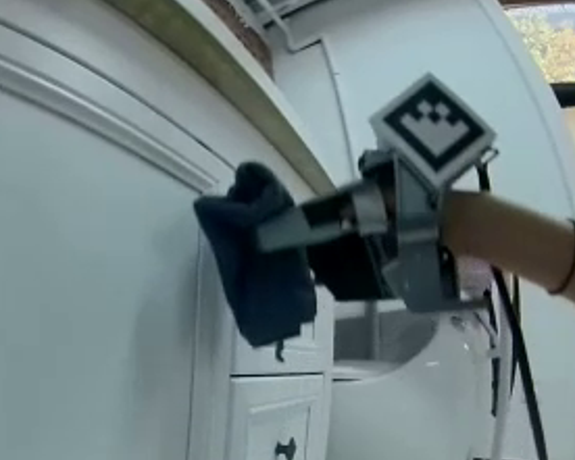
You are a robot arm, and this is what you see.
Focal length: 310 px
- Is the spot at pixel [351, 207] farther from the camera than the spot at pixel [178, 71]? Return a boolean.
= false
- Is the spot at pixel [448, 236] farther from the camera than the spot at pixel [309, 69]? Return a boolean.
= false
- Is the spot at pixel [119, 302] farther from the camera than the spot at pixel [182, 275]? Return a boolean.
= false
